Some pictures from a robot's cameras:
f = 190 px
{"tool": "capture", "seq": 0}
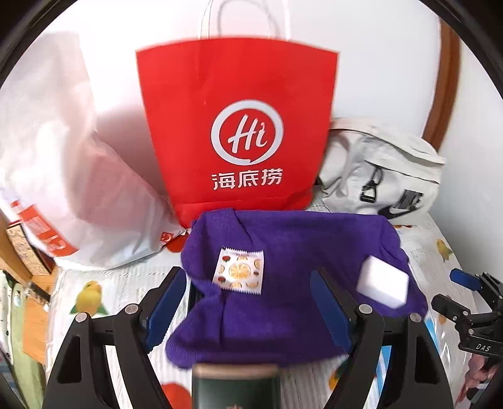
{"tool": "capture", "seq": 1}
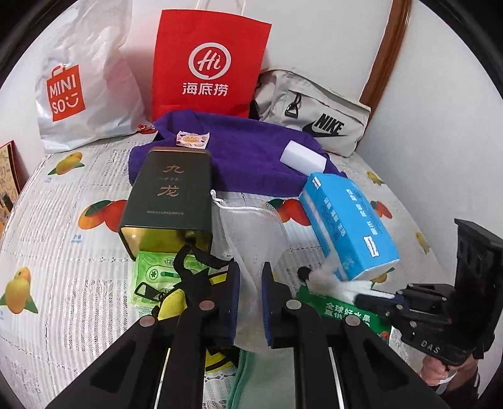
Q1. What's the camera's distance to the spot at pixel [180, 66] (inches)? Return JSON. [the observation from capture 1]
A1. {"estimate_in": 10.8}

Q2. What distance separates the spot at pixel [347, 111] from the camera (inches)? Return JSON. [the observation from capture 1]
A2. {"estimate_in": 16.5}

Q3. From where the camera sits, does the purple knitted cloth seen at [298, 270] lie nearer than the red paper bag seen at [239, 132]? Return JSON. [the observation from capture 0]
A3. {"estimate": false}

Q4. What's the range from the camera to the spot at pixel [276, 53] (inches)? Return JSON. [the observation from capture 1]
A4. {"estimate_in": 15.4}

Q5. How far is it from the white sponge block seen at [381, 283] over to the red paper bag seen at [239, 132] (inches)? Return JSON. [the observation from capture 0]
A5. {"estimate_in": 10.6}

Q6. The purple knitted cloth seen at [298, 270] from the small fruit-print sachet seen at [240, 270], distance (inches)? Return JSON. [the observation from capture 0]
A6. {"estimate_in": 3.2}

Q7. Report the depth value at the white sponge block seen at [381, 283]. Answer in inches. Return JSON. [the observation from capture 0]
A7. {"estimate_in": 8.2}

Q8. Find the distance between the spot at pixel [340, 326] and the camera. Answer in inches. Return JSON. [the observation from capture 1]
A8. {"estimate_in": 2.6}

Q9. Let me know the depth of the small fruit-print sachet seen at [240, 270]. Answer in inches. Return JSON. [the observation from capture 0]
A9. {"estimate_in": 10.0}

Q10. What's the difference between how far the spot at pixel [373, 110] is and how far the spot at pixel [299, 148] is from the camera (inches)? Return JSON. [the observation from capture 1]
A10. {"estimate_in": 8.7}

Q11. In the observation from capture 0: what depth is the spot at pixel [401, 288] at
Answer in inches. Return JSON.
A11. {"estimate_in": 7.8}

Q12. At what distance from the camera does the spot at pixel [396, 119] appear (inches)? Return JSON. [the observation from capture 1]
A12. {"estimate_in": 19.0}

